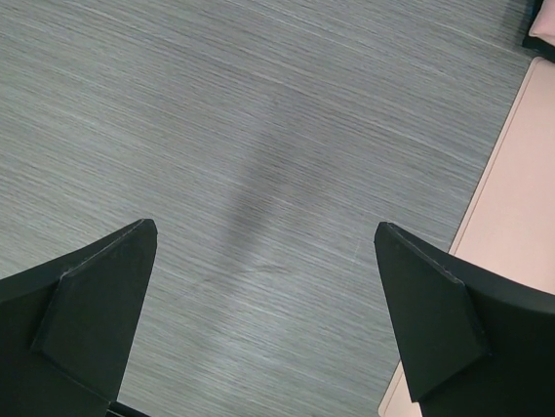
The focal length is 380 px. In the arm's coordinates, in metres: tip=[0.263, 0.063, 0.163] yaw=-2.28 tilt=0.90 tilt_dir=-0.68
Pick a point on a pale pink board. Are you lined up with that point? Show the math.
Pale pink board: at (519, 231)
Spot straight below the gripper: (273, 209)
Gap right in the image ≈ 0.189 m
Gap up in the image ≈ -0.016 m
Image right, in the arm's axes = (cos(yaw), sin(yaw)) = (cos(-2.28), sin(-2.28)) = (-0.651, -0.759)
Image up, in the arm's axes = (-sin(yaw), cos(yaw)) = (0.759, -0.651)
Move = gap right × image right + gap up × image up = 0.189 × (-0.651, -0.759) + (-0.016) × (0.759, -0.651) = (-0.135, -0.133) m
Target = tip + move = (0.263, 0.063) + (-0.135, -0.133) = (0.128, -0.070) m
Distance to move = √((-0.135)² + (-0.133)²) = 0.190 m
Lined up (within 0.02 m)? 0.190 ≥ 0.02, so no
